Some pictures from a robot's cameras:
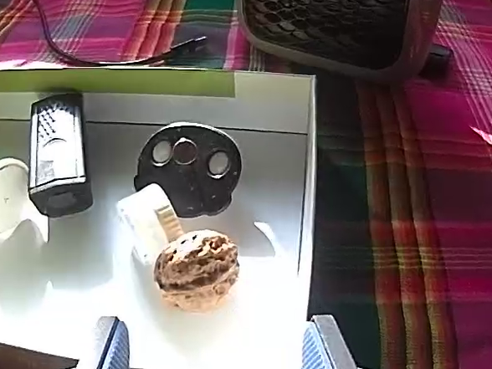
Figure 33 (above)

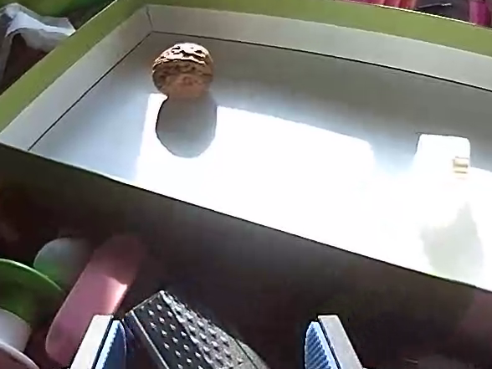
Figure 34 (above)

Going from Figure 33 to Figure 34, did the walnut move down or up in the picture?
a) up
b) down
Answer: a) up
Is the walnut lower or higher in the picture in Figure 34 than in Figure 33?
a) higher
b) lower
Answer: a) higher
